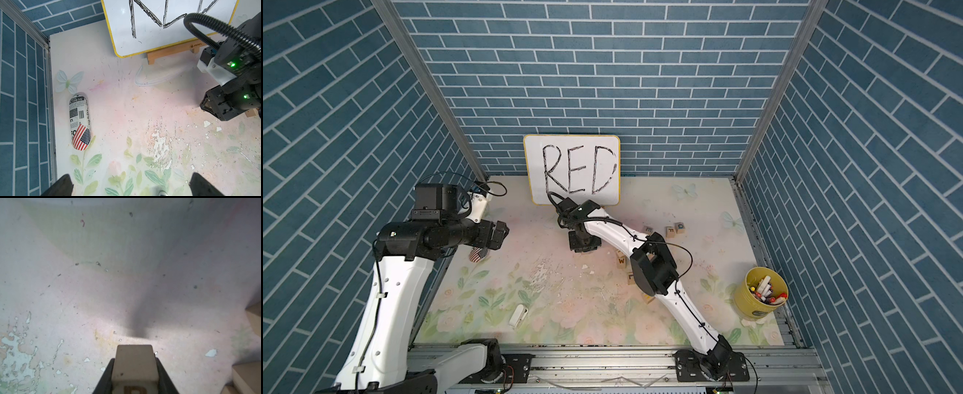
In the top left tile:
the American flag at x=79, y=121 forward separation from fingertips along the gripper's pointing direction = 249 mm
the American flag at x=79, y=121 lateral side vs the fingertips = left
